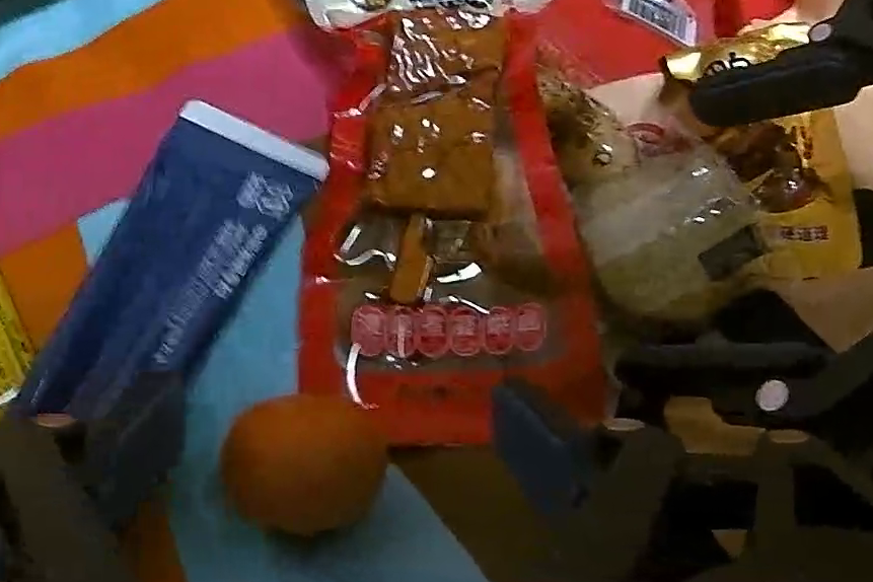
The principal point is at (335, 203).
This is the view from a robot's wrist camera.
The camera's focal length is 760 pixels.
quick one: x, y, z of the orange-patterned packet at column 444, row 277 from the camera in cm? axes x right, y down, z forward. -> (2.8, 1.7, 20.1)
